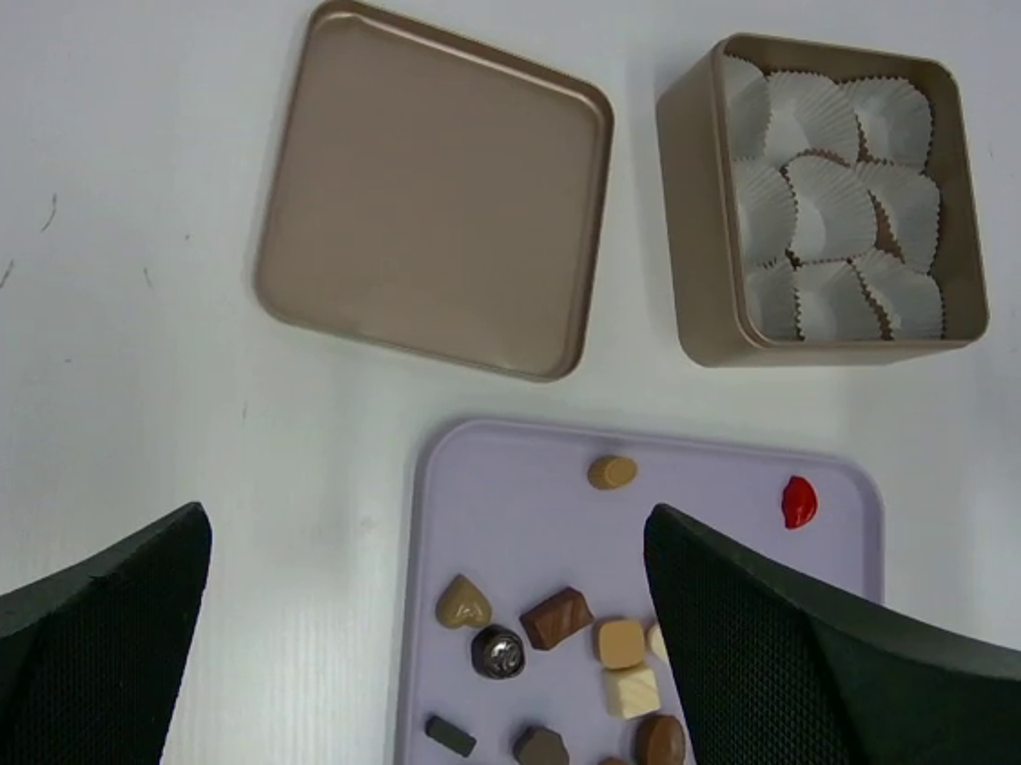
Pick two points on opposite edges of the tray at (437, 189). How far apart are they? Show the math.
Physical size ≈ 18.7 cm
Opposite edges: (281, 154), (599, 226)
Size in pixels = √((599 - 281)² + (226 - 154)²) = 326 px
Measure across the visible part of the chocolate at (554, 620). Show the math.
Physical size ≈ 3.5 cm
Opposite edges: (529, 636), (584, 602)
Size in pixels = √((584 - 529)² + (636 - 602)²) = 65 px
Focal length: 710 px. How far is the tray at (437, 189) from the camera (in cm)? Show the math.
Distance = focal length · physical size / size in pixels = 710 · 18.7 / 326 = 40.7 cm
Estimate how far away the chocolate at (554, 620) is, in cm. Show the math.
Distance = focal length · physical size / size in pixels = 710 · 3.5 / 65 = 38.2 cm
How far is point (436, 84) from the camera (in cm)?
40.5
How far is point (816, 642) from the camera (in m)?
0.09
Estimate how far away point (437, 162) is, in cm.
40.0
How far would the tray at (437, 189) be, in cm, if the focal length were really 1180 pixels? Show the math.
Distance = focal length · physical size / size in pixels = 1180 · 18.7 / 326 = 67.7 cm
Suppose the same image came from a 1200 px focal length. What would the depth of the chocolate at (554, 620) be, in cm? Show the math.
Distance = focal length · physical size / size in pixels = 1200 · 3.5 / 65 = 64.6 cm
